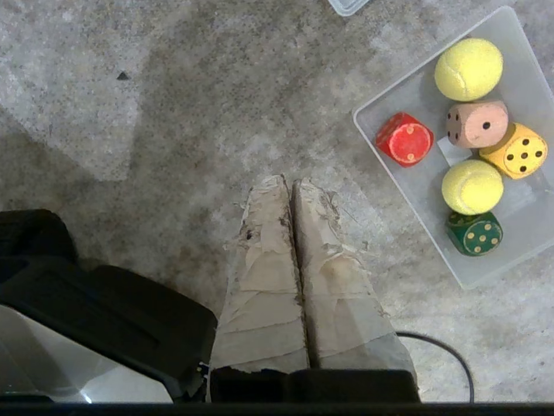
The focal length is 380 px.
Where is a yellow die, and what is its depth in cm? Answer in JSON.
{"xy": [520, 150], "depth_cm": 42.0}
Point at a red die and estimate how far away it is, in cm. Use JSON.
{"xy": [404, 139], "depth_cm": 41.9}
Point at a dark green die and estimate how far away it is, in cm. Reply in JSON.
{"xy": [474, 234], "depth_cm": 45.9}
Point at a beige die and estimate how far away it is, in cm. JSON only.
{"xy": [477, 123], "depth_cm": 41.1}
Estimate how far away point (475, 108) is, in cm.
40.5
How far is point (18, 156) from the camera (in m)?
0.503
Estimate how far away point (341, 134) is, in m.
0.471
